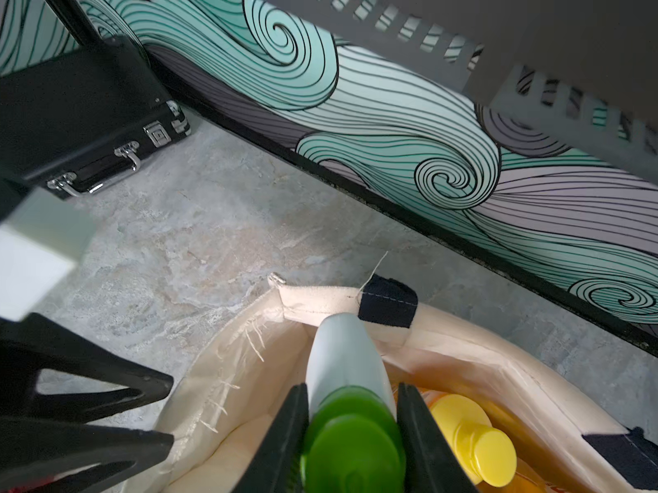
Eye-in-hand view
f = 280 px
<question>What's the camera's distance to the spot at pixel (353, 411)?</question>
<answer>About 6.9 centimetres.</answer>
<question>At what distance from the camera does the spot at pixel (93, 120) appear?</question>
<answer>About 45.5 centimetres.</answer>
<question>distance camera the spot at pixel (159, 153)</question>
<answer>About 51.3 centimetres.</answer>
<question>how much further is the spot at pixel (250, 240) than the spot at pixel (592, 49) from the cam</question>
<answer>About 35.7 centimetres.</answer>
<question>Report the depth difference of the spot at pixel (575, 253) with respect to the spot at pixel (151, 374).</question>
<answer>About 20.8 centimetres.</answer>
